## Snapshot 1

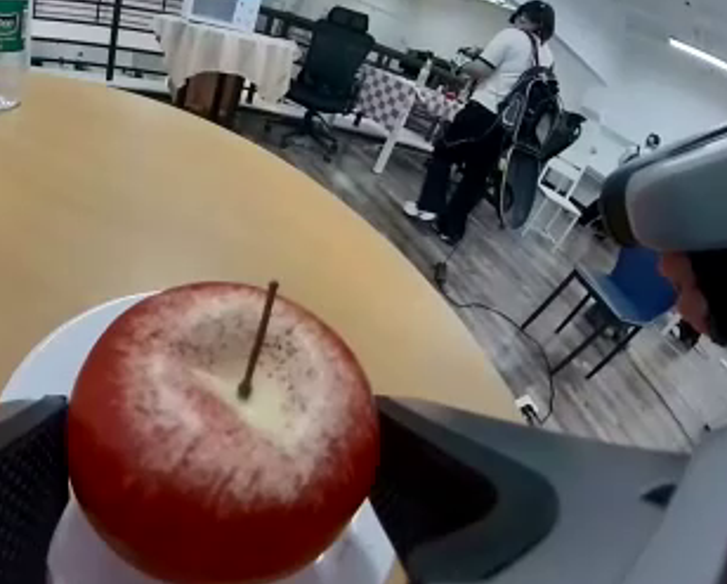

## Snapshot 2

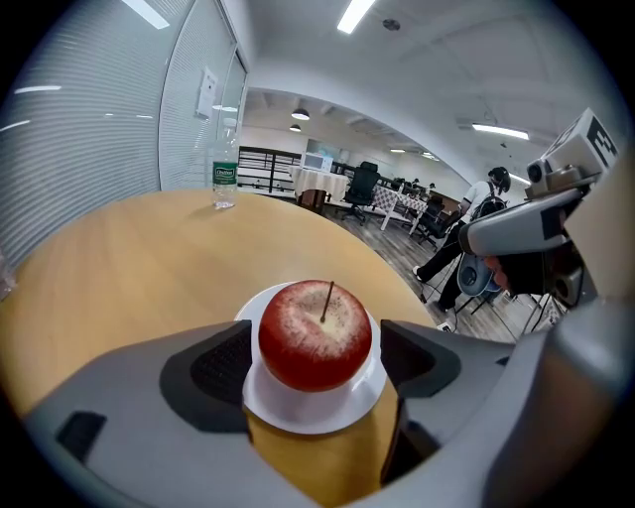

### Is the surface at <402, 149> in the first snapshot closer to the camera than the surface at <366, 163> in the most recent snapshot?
Nope.

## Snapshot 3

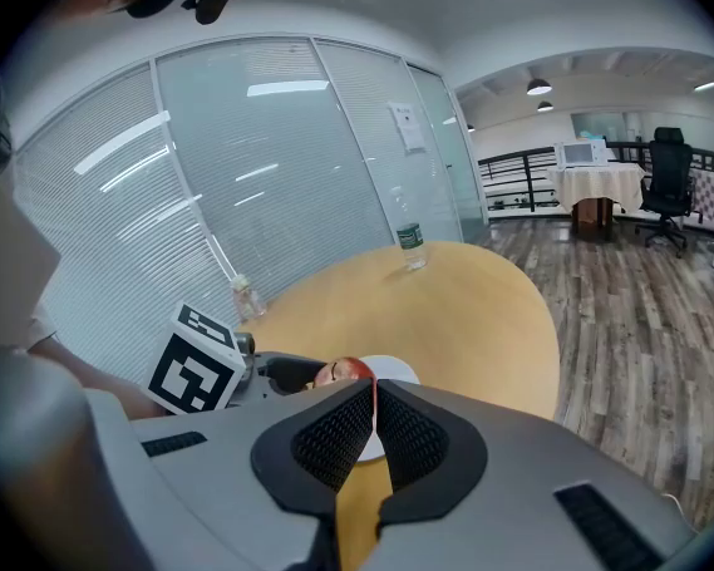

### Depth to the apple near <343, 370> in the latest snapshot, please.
0.7 feet.

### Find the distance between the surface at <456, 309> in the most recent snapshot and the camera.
1.0 feet.

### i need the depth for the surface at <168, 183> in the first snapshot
0.8 feet.

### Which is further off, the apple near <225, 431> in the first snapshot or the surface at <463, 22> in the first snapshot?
The surface at <463, 22> in the first snapshot.

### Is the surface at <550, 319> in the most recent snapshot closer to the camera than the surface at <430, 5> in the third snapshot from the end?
Yep.

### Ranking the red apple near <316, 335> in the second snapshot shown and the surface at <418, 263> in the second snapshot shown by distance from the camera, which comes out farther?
The surface at <418, 263> in the second snapshot shown.

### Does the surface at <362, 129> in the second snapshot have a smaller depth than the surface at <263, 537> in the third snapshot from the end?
Nope.

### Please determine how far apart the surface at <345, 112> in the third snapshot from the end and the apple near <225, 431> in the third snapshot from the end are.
10.0 feet.

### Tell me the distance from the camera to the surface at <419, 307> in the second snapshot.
0.7 feet.

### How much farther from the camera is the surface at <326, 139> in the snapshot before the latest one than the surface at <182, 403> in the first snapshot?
12.7 feet.

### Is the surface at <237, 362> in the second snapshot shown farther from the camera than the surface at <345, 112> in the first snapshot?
Nope.

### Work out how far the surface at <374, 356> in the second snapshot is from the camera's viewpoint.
0.4 feet.

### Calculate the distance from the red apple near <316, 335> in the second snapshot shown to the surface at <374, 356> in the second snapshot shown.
0.3 feet.

